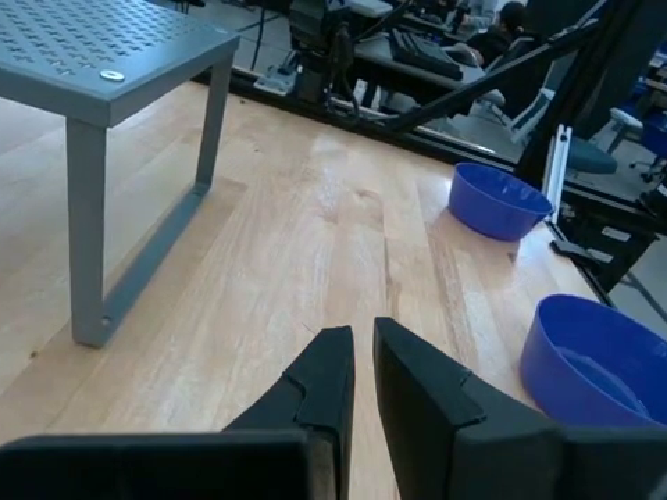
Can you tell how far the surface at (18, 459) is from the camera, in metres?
0.03 metres.
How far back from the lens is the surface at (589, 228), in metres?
0.76 metres.
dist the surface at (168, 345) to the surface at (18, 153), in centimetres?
25 centimetres.
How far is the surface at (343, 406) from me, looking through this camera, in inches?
3 inches.
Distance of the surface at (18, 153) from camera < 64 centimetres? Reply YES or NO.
YES.
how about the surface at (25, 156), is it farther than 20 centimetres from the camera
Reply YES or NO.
YES.
